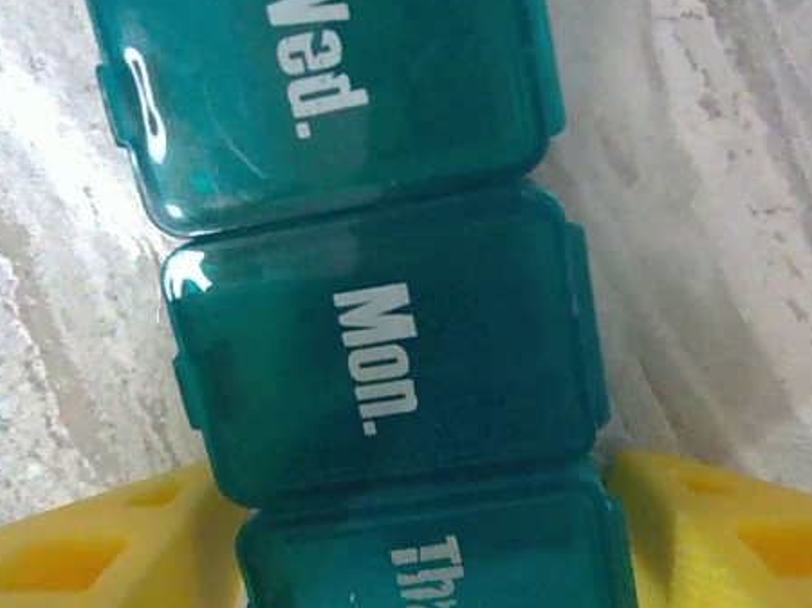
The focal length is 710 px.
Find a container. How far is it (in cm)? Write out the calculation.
Location: (367, 331)
Edge pixels: (179, 378), (591, 317)
Apparent span = sqrt((591 - 179)^2 + (378 - 317)^2) = 416 px
True span: about 4.5 cm
Depth = focal length * true span / apparent span = 710 * 4.5 / 416 = 7.7 cm
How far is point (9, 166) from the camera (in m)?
0.090
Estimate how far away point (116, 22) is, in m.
0.069
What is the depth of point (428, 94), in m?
0.069
